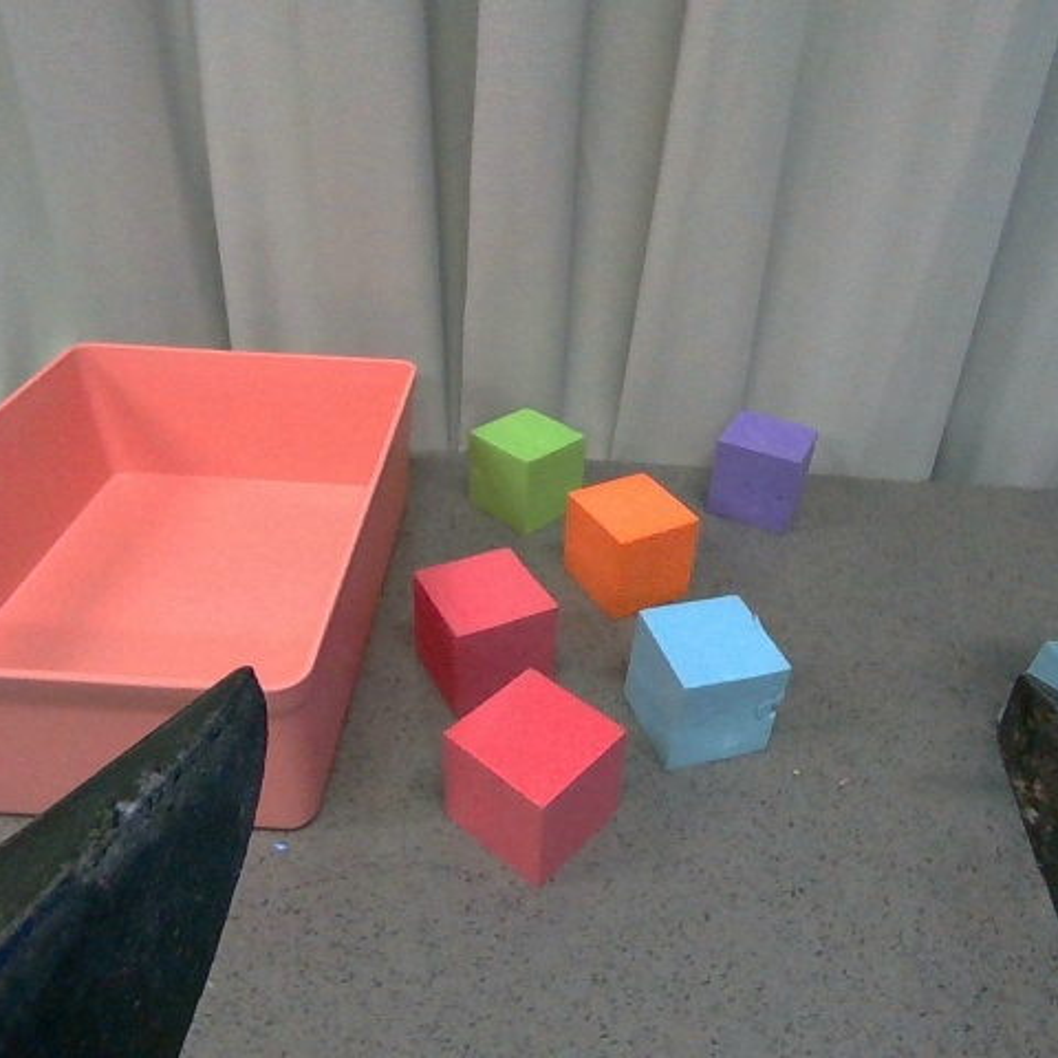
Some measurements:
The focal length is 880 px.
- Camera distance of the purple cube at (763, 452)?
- Roughly 24.7 inches.
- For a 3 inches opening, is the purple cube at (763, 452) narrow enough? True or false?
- True.
